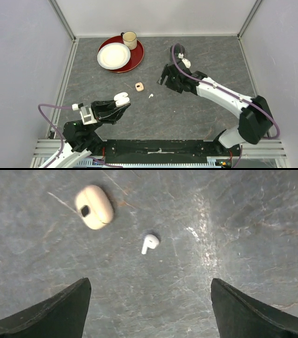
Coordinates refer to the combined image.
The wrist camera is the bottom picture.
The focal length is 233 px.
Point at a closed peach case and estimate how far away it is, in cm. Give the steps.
Location: (94, 207)
Edge pixels: (83, 189), (106, 225)
Size in the image = sqrt((106 - 83)^2 + (225 - 189)^2) = 43 px
Physical size ≈ 5.3 cm
Distance from the camera = focal length * physical size / size in the image = 233 * 5.3 / 43 = 28.7 cm
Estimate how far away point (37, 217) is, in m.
0.379
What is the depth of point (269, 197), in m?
0.214
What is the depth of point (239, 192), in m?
0.225
